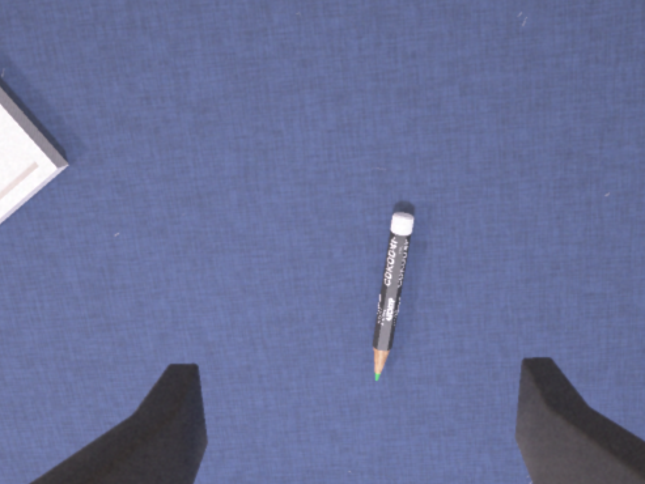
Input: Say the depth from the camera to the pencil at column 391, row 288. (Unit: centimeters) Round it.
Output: about 32 centimeters
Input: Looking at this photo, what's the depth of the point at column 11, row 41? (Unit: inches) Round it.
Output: about 12 inches
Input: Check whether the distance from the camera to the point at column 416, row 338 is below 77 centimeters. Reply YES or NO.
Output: YES
